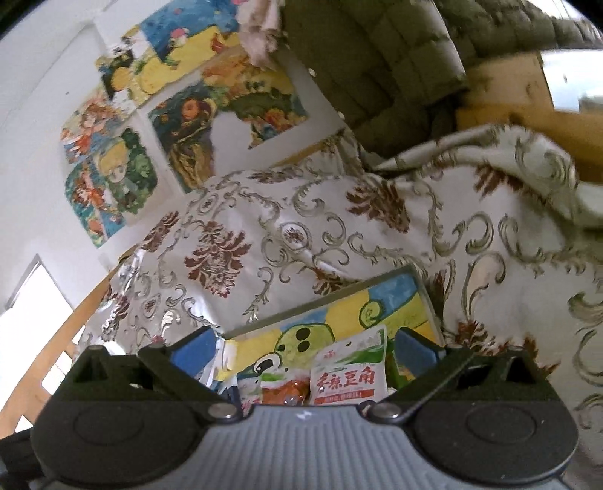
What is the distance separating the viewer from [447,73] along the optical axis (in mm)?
302

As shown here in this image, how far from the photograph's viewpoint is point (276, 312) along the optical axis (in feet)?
1.501

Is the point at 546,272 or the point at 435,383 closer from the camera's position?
the point at 435,383

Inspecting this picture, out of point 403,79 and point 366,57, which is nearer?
point 403,79

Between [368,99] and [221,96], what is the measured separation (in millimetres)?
553

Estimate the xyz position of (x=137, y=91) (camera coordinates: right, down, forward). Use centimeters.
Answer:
(-62.1, -62.9, 75.1)

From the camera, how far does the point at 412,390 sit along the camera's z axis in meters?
0.063

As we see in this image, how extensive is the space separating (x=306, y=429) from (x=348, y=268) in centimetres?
39.4

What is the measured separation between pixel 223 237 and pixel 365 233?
297mm

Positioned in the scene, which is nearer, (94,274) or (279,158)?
(279,158)

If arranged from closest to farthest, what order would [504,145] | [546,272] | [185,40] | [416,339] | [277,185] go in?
[416,339] < [546,272] < [504,145] < [277,185] < [185,40]

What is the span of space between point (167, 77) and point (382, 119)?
0.778 metres

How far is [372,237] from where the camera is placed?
0.461 metres

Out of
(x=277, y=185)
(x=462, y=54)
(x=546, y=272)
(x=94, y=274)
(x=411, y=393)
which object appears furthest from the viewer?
(x=94, y=274)

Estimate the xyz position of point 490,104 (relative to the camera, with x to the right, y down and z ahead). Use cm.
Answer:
(27.9, -23.9, 30.5)

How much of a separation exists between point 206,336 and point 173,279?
0.527 meters

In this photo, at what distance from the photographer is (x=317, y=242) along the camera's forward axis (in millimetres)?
482

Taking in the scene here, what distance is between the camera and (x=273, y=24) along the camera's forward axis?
0.498 meters

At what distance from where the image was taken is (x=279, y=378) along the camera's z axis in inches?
13.07

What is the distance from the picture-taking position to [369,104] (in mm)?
537

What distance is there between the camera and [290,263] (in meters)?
0.501

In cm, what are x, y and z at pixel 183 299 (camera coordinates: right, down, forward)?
(-25.0, 7.6, 53.1)

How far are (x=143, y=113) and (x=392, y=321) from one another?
1050 millimetres
